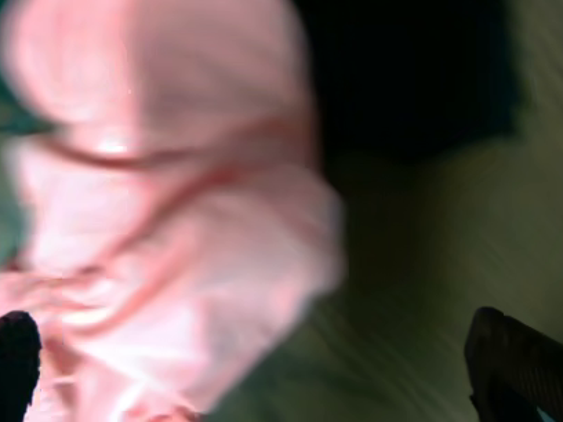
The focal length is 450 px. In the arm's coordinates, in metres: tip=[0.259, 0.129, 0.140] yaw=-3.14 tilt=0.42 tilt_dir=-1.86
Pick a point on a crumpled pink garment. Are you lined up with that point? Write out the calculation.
Crumpled pink garment: at (164, 174)
Where the gripper would land: (213, 255)
Error right in the picture ≈ -0.019 m
Error up in the picture ≈ 0.029 m
Picture right, in the arm's axes = (cos(yaw), sin(yaw)) = (cos(-3.14), sin(-3.14)) = (-1.000, -0.002)
Picture up, in the arm's axes = (-sin(yaw), cos(yaw)) = (0.002, -1.000)
Move = error right × picture right + error up × picture up = -0.019 × (-1.000, -0.002) + 0.029 × (0.002, -1.000) = (0.019, -0.029) m
Target = tip + move = (0.259, 0.129) + (0.019, -0.029) = (0.278, 0.100) m
Length of the move = √(0.019² + (-0.029)²) = 0.035 m
Lined up (within 0.02 m)? 0.035 ≥ 0.02, so no
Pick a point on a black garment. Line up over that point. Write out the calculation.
Black garment: at (403, 50)
Where the gripper would land: (213, 255)
Error right in the picture ≈ 0.105 m
Error up in the picture ≈ 0.094 m
Picture right, in the arm's axes = (cos(yaw), sin(yaw)) = (cos(-3.14), sin(-3.14)) = (-1.000, -0.002)
Picture up, in the arm's axes = (-sin(yaw), cos(yaw)) = (0.002, -1.000)
Move = error right × picture right + error up × picture up = 0.105 × (-1.000, -0.002) + 0.094 × (0.002, -1.000) = (-0.105, -0.094) m
Target = tip + move = (0.259, 0.129) + (-0.105, -0.094) = (0.154, 0.035) m
Length of the move = √((-0.105)² + (-0.094)²) = 0.141 m
Lined up before moving (within 0.02 m)? 0.141 ≥ 0.02, so no
